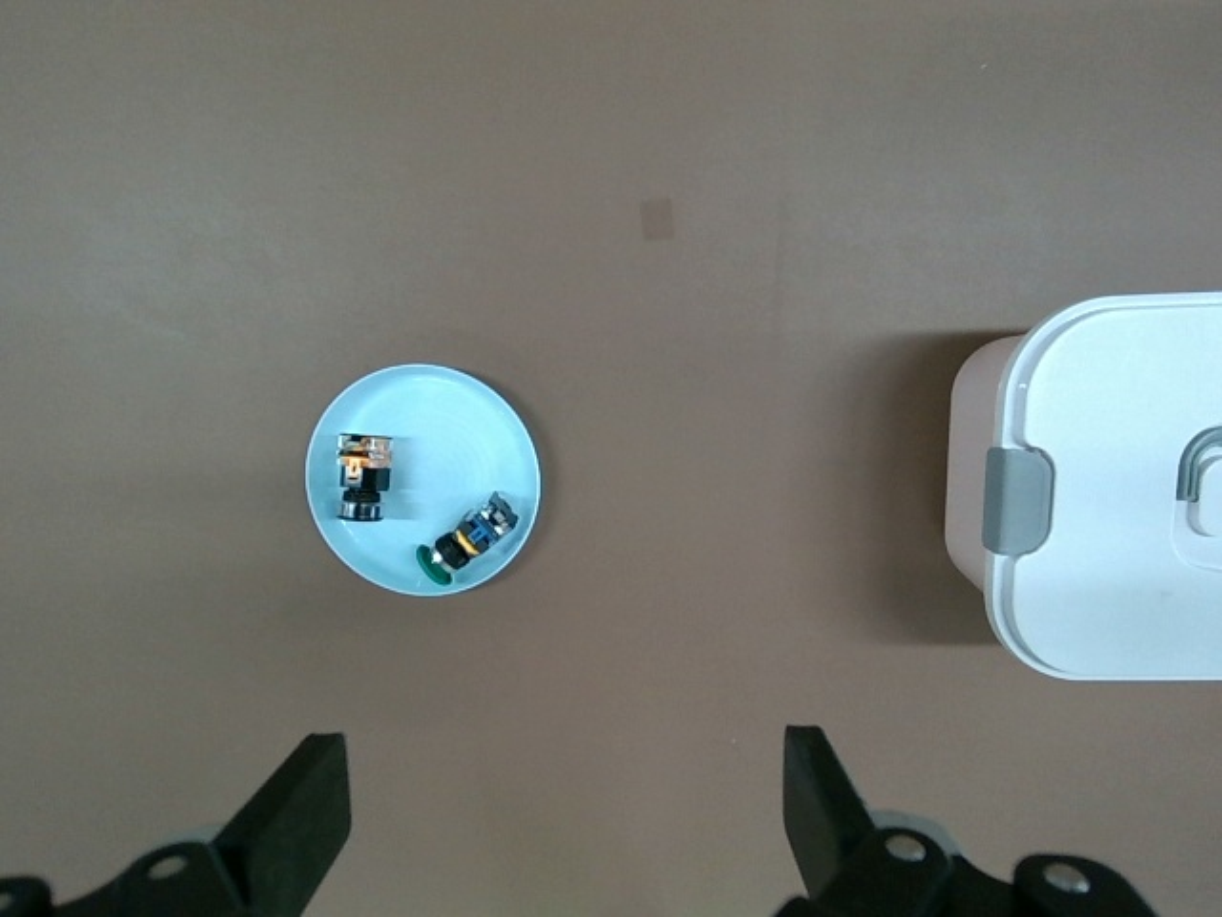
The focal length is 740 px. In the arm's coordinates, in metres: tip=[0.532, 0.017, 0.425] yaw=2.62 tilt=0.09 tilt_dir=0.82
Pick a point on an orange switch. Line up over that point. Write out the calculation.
Orange switch: at (365, 476)
Where the gripper would land: (614, 451)
Offset right in the picture ≈ -0.190 m
Offset up in the picture ≈ -0.012 m
Picture right, in the arm's axes = (cos(yaw), sin(yaw)) = (cos(2.62), sin(2.62)) = (-0.867, 0.498)
Picture up, in the arm's axes = (-sin(yaw), cos(yaw)) = (-0.498, -0.867)
Move = offset right × picture right + offset up × picture up = -0.190 × (-0.867, 0.498) + (-0.012) × (-0.498, -0.867) = (0.171, -0.084) m
Goal = tip + move = (0.532, 0.017) + (0.171, -0.084) = (0.703, -0.067) m
Distance to move = √(0.171² + (-0.084)²) = 0.191 m
Lined up already (within 0.02 m)? 0.191 ≥ 0.02, so no
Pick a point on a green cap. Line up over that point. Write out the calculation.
Green cap: at (434, 568)
Where the gripper would land: (614, 451)
Offset right in the picture ≈ -0.144 m
Offset up in the picture ≈ -0.089 m
Picture right, in the arm's axes = (cos(yaw), sin(yaw)) = (cos(2.62), sin(2.62)) = (-0.867, 0.498)
Picture up, in the arm's axes = (-sin(yaw), cos(yaw)) = (-0.498, -0.867)
Move = offset right × picture right + offset up × picture up = -0.144 × (-0.867, 0.498) + (-0.089) × (-0.498, -0.867) = (0.169, 0.005) m
Goal = tip + move = (0.532, 0.017) + (0.169, 0.005) = (0.701, 0.022) m
Distance to move = √(0.169² + 0.005²) = 0.169 m
Lined up already (within 0.02 m)? 0.169 ≥ 0.02, so no
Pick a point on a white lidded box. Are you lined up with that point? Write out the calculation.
White lidded box: at (1117, 488)
Where the gripper would land: (614, 451)
Offset right in the picture ≈ 0.303 m
Offset up in the picture ≈ -0.003 m
Picture right, in the arm's axes = (cos(yaw), sin(yaw)) = (cos(2.62), sin(2.62)) = (-0.867, 0.498)
Picture up, in the arm's axes = (-sin(yaw), cos(yaw)) = (-0.498, -0.867)
Move = offset right × picture right + offset up × picture up = 0.303 × (-0.867, 0.498) + (-0.003) × (-0.498, -0.867) = (-0.261, 0.153) m
Goal = tip + move = (0.532, 0.017) + (-0.261, 0.153) = (0.271, 0.170) m
Distance to move = √((-0.261)² + 0.153²) = 0.303 m
Lined up (within 0.02 m)? 0.303 ≥ 0.02, so no
